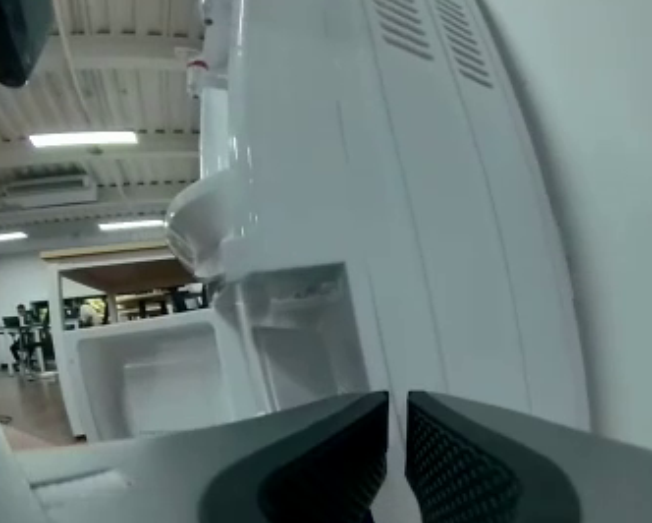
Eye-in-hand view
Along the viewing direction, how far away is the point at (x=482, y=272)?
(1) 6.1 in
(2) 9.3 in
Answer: (1)
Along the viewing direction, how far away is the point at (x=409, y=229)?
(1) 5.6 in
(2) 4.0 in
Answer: (1)
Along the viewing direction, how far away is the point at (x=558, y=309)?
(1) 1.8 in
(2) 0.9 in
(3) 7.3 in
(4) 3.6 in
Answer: (3)
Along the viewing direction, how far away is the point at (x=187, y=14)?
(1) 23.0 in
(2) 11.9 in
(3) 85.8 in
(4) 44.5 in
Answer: (3)
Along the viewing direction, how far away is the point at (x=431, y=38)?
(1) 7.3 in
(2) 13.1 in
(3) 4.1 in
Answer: (1)
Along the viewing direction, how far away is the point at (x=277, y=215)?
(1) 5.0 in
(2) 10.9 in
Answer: (1)
